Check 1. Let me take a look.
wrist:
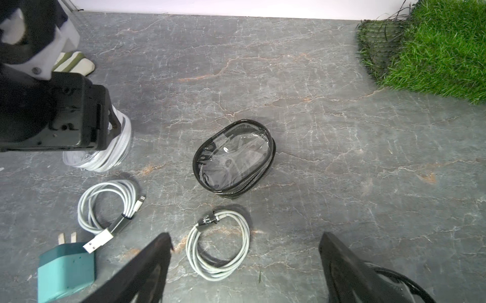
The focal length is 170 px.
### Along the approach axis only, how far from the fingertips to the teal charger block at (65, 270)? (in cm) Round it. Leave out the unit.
4

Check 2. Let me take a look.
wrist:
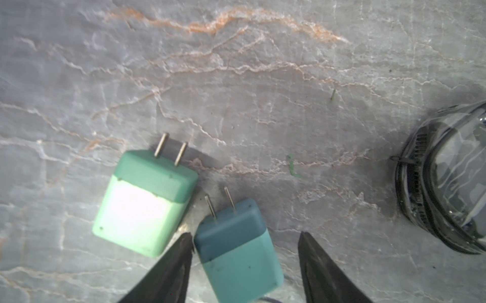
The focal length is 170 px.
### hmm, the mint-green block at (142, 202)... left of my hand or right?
left

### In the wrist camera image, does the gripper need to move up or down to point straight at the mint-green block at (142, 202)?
up

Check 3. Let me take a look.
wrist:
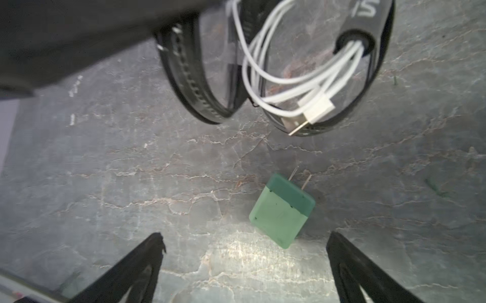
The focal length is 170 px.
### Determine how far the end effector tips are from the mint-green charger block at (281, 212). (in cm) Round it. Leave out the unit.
6

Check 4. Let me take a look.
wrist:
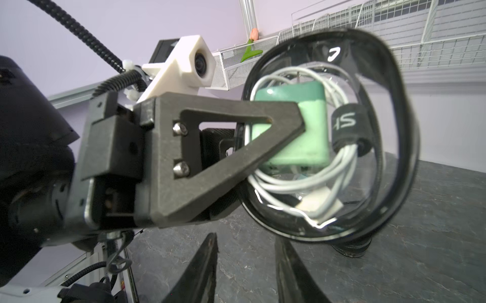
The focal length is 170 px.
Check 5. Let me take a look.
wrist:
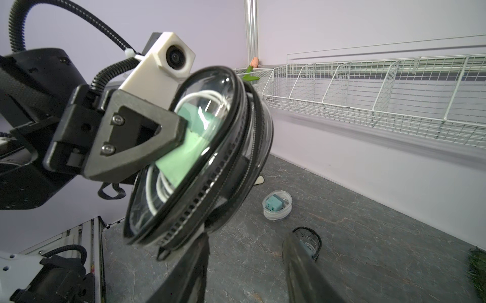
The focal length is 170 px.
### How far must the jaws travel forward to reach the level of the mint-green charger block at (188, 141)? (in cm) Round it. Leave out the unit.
2

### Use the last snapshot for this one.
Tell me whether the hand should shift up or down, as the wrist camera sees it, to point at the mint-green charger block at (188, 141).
up

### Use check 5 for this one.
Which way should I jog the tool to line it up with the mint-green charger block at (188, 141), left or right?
left

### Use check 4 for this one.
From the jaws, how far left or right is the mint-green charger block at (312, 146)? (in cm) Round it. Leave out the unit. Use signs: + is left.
-3

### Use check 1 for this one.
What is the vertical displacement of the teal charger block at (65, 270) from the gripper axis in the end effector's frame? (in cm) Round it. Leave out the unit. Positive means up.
-10

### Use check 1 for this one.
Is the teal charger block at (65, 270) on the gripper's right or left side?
left

